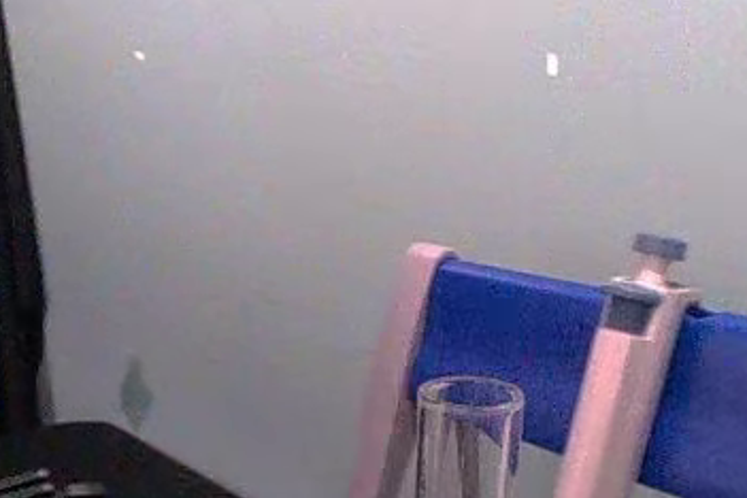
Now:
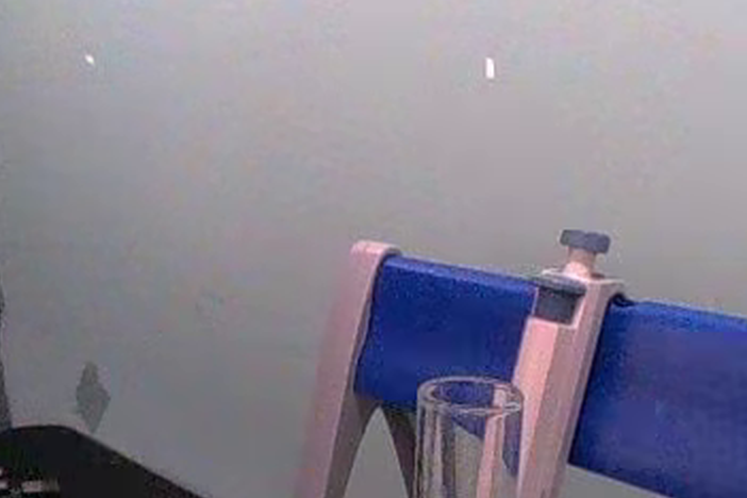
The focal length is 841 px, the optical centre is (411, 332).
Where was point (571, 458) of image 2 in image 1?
[641, 473]
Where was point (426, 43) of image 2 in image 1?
[483, 39]
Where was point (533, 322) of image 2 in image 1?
[602, 331]
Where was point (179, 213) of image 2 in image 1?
[226, 212]
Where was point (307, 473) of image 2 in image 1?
[358, 483]
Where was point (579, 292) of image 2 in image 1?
[653, 301]
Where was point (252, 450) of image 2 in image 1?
[296, 453]
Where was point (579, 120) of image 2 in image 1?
[645, 119]
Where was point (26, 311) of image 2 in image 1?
[72, 309]
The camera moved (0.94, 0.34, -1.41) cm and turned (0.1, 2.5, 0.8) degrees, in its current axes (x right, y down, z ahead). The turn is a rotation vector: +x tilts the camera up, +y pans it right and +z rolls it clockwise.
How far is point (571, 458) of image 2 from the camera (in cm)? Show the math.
In image 1: (641, 473)
Lens distortion: small
Corrected for the turn = (641, 473) rotated by (-0.1, -2.5, -0.8) degrees = (604, 470)
Disparity in x = 604 - 571 = 33 px
Pixels from centre = 604 - 411 = 193 px
Depth = (focal length * move right - pixels from centre * move ahead) / disparity = (841 * 0.94 - 193 * (-1.41)) / 33 = (790.54 - (-272.13)) / 33 = 1062.67 / 33 = 32.2 cm
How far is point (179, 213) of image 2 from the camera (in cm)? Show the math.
In image 1: (226, 212)
Lens distortion: small
Corrected for the turn = (226, 212) rotated by (-0.1, -2.5, -0.8) degrees = (186, 215)
Disparity in x = 186 - 179 = 7 px, too small to triangulate
Estimated depth ~ 70.2 cm
